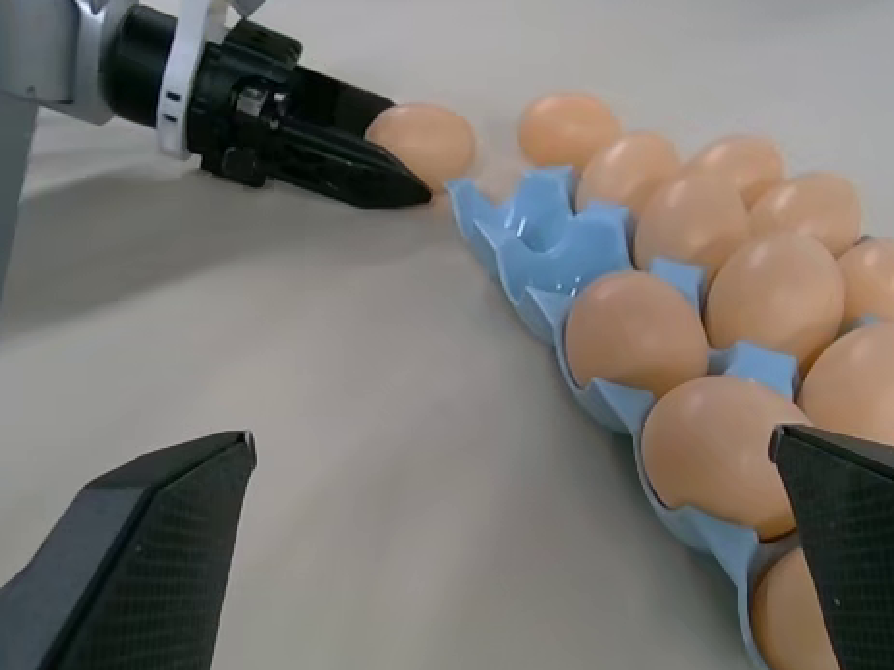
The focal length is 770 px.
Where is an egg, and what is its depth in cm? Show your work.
Location: (707, 433)
Opposite edges: (714, 514), (730, 376)
Apparent size = sqrt((730 - 714)^2 + (514 - 376)^2) = 139 px
Physical size ≈ 3.6 cm
Distance = focal length * physical size / apparent size = 770 * 3.6 / 139 = 19.9 cm
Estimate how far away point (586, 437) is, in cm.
24.3
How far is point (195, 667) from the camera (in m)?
0.081
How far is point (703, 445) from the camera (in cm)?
18.7
